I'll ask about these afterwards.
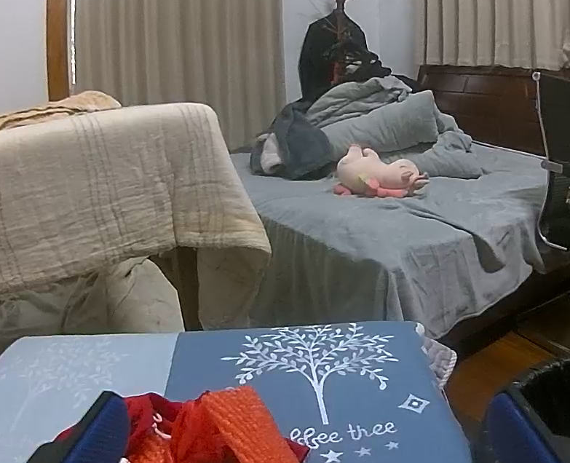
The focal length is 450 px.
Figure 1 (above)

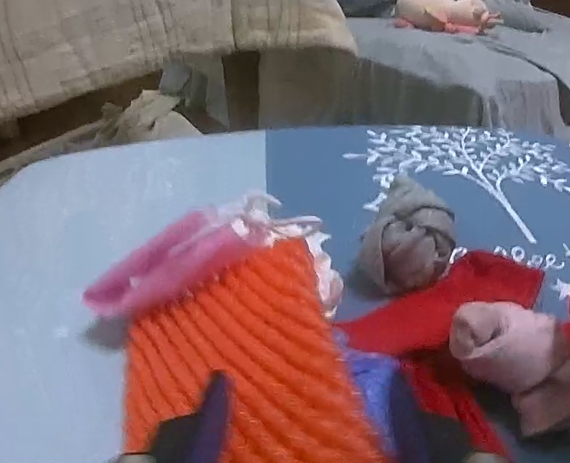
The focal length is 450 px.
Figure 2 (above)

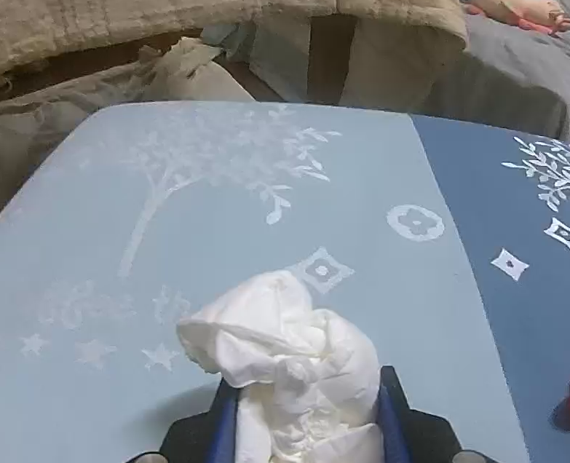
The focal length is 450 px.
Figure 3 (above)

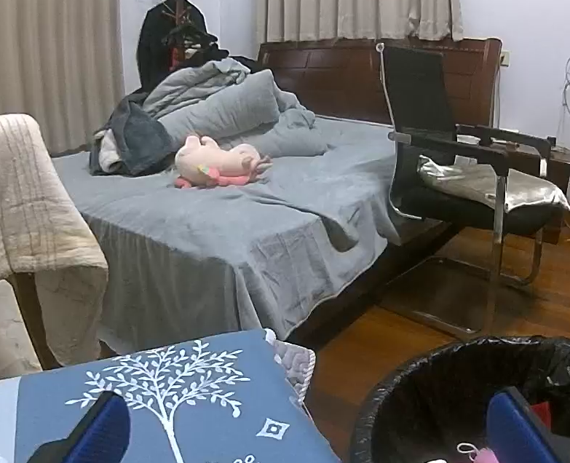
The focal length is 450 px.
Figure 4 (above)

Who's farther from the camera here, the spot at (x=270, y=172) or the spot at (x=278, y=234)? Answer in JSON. {"result": "spot at (x=270, y=172)"}
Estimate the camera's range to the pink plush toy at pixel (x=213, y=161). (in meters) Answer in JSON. {"result_m": 1.38}
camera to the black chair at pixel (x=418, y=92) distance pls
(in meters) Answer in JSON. {"result_m": 1.47}
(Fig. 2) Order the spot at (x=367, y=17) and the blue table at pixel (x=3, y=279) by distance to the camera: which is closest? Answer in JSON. {"result": "blue table at pixel (x=3, y=279)"}
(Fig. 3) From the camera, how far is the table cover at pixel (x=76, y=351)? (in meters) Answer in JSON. {"result_m": 0.17}
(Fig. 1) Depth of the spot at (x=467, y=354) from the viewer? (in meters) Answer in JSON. {"result_m": 1.31}
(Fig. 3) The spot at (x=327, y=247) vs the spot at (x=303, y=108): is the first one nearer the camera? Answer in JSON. {"result": true}
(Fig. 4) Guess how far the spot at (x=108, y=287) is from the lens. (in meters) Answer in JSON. {"result_m": 1.34}
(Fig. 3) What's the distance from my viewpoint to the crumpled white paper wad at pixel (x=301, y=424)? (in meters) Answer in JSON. {"result_m": 0.10}
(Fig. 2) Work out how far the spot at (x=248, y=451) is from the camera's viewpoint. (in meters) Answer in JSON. {"result_m": 0.11}
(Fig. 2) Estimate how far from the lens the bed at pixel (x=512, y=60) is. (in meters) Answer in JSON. {"result_m": 0.90}
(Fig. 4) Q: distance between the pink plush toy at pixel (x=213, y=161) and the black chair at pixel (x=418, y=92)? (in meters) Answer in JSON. {"result_m": 0.75}
